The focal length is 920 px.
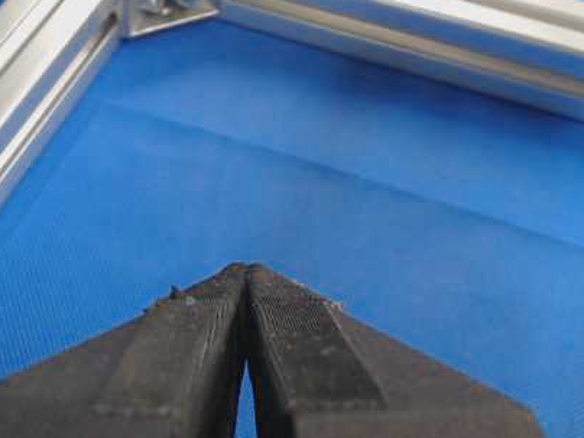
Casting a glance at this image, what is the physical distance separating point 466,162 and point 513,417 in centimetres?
24.5

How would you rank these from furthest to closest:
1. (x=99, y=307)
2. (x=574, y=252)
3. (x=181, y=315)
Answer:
(x=574, y=252) > (x=99, y=307) > (x=181, y=315)

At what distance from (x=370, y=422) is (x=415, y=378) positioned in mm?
14

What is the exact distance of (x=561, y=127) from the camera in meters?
0.329

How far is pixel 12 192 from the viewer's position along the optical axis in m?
0.289

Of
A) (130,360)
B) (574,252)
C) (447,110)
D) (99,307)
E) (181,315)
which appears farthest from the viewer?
(447,110)

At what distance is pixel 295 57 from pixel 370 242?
0.296 feet

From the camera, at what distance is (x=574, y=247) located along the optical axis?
0.964 ft

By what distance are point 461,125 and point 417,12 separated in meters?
0.042

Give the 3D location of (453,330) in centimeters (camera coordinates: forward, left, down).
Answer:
(26.9, -4.7, 3.2)

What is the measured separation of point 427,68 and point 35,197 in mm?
145

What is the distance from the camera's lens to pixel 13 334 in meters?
0.254

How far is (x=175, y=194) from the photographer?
0.964 feet

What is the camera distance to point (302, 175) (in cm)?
30.4

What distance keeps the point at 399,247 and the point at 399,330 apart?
0.031 metres

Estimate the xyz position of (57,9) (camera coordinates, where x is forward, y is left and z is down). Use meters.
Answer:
(0.327, 0.084, -0.075)

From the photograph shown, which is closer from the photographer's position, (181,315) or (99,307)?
(181,315)

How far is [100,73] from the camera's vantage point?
330 millimetres

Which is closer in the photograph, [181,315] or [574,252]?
[181,315]

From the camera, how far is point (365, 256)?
0.284m

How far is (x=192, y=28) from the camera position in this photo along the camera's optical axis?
0.350 m

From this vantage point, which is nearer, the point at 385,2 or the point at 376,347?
the point at 376,347

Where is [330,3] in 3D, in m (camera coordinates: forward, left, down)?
(0.334, -0.014, -0.077)
